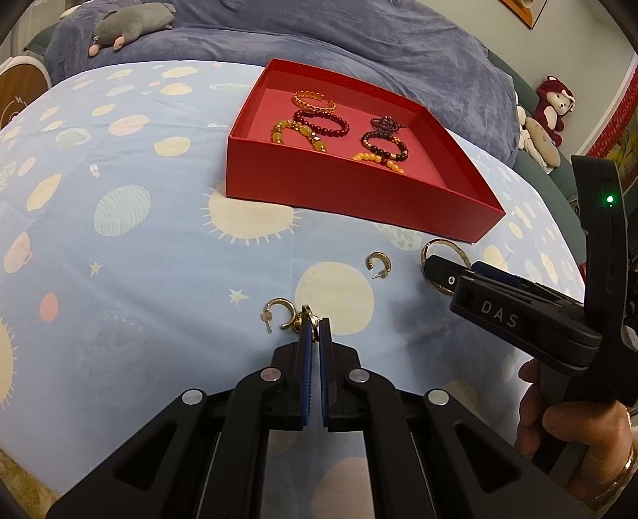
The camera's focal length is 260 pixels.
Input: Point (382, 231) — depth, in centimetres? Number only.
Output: 19.5
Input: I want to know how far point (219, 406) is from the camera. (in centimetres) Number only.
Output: 6.9
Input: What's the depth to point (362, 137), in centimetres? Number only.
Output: 27.1
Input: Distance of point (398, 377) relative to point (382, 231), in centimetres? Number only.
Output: 11.0
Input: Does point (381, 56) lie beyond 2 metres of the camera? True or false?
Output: false
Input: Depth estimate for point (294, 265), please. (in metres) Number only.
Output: 0.155
